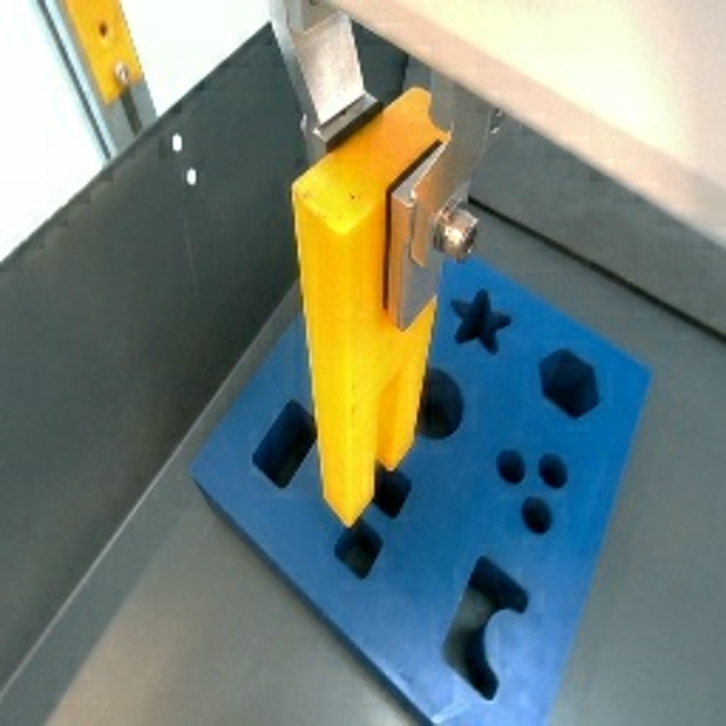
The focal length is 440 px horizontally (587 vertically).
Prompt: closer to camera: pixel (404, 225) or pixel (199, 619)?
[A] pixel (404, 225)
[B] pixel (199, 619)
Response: [A] pixel (404, 225)

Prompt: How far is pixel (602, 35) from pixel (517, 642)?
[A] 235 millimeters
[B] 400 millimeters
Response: [A] 235 millimeters

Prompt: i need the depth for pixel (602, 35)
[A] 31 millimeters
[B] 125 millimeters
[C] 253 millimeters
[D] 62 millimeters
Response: [D] 62 millimeters

